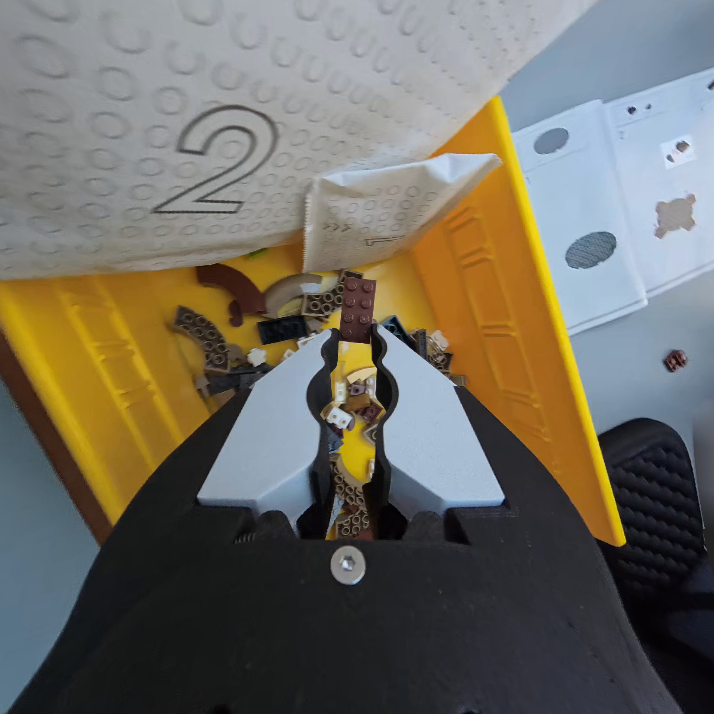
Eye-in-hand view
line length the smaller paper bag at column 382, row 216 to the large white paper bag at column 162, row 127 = 10.3 centimetres.
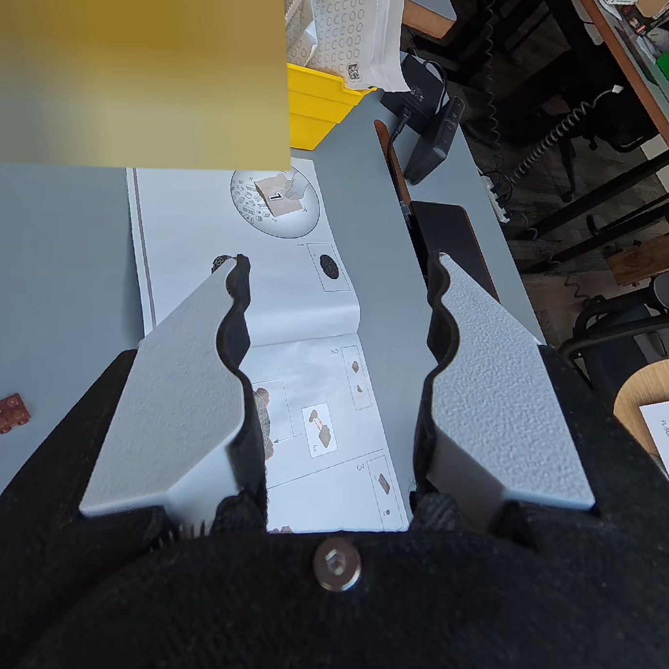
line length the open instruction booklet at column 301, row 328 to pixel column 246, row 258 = 20.2 centimetres.
